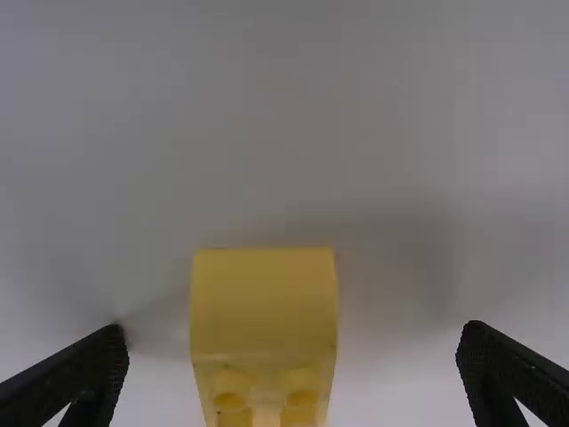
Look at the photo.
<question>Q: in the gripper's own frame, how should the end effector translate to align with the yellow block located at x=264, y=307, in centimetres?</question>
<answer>0.7 centimeters to the left, 2.0 centimeters up.</answer>
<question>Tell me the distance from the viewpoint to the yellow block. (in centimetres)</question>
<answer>7.8 centimeters.</answer>
